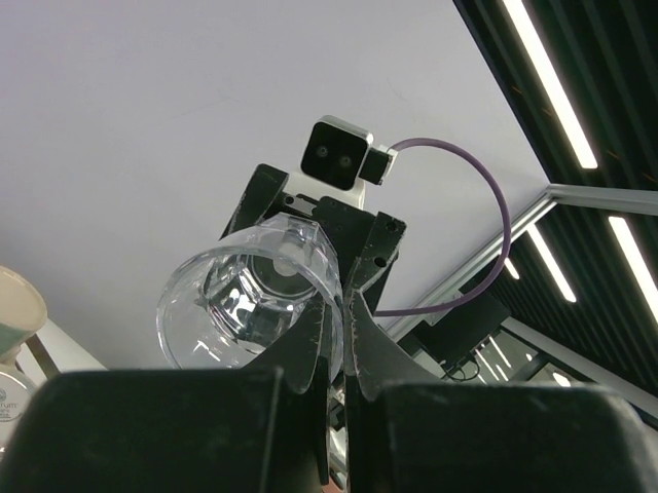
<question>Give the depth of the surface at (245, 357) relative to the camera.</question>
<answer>15.5 centimeters</answer>
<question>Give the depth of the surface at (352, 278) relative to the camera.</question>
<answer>21.7 centimeters</answer>
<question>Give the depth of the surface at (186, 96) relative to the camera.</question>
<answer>69.5 centimeters</answer>
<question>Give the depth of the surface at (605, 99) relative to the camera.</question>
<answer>209.7 centimeters</answer>
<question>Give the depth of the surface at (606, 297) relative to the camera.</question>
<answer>343.6 centimeters</answer>
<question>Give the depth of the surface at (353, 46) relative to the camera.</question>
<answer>74.6 centimeters</answer>
